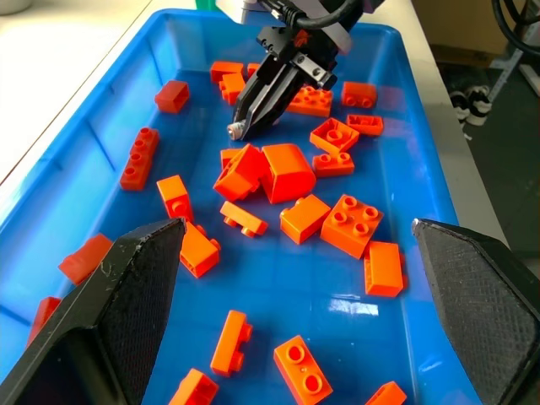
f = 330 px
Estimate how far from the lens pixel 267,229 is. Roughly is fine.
Maybe 22 cm.
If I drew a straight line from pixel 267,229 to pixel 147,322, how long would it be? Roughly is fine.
approx 15 cm
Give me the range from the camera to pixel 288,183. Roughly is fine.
Somewhere near 22 cm.
